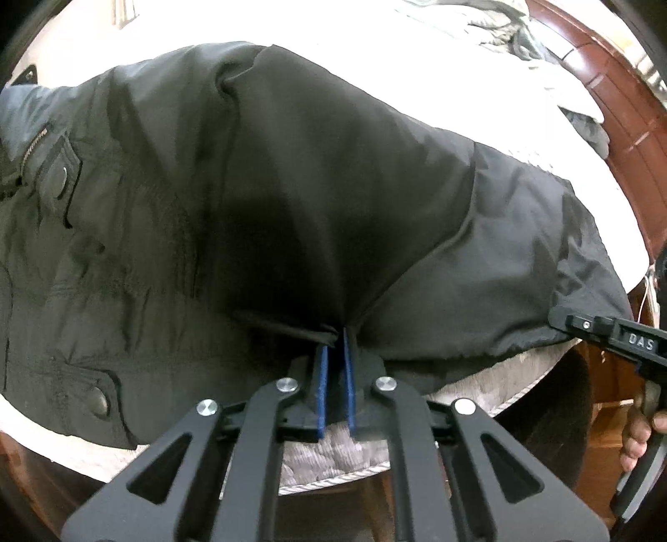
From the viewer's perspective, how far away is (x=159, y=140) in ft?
0.318

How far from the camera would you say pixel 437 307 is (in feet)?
0.434

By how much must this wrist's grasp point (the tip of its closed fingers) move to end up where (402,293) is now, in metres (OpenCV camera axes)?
(0.036, -0.025, 0.003)

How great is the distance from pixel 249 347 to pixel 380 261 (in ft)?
0.256

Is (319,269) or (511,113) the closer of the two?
(319,269)

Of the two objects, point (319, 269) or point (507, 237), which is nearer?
point (319, 269)

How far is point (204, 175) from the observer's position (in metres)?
0.107

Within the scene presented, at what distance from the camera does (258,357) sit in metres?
0.115

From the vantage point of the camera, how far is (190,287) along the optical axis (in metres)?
0.120

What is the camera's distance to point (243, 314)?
119mm

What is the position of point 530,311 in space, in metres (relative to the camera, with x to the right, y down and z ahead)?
(0.137, 0.025, 0.142)

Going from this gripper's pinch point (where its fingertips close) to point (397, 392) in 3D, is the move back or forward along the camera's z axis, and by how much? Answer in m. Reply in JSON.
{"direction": "back", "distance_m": 0.061}

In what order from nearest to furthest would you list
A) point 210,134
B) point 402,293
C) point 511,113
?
1. point 210,134
2. point 402,293
3. point 511,113

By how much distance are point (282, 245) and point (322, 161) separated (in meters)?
0.043

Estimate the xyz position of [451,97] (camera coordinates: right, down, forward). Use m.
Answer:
(0.161, -0.245, 0.267)

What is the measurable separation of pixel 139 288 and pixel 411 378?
0.158 meters

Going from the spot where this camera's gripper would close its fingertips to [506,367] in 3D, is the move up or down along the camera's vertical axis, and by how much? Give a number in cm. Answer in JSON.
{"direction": "down", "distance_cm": 3.3}

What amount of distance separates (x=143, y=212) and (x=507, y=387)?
0.261 metres

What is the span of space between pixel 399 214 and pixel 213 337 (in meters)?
0.113

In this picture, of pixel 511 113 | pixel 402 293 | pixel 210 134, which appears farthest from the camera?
pixel 511 113

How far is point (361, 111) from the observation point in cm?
10.9

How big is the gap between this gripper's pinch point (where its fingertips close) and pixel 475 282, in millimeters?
89

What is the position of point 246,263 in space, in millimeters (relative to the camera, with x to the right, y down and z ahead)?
(-42, -6, 117)

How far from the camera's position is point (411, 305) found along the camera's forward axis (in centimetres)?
13.1

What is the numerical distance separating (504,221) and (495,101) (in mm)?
348

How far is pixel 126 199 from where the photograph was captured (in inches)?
4.04

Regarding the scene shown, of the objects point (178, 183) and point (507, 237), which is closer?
point (178, 183)
